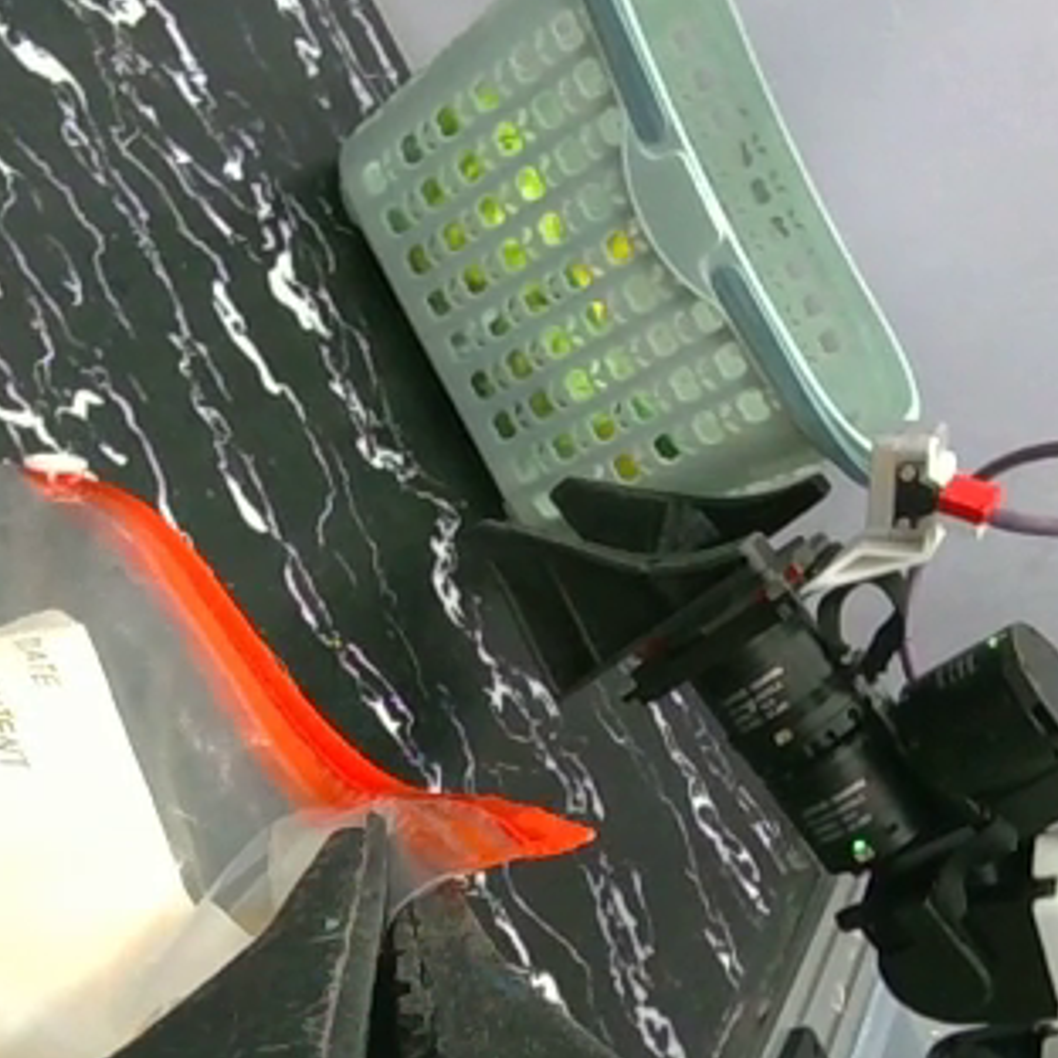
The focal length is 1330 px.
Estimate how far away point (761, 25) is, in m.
0.734
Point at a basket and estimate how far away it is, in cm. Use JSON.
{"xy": [622, 276], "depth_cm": 57.0}
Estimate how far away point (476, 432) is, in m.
0.643
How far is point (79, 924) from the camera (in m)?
0.144
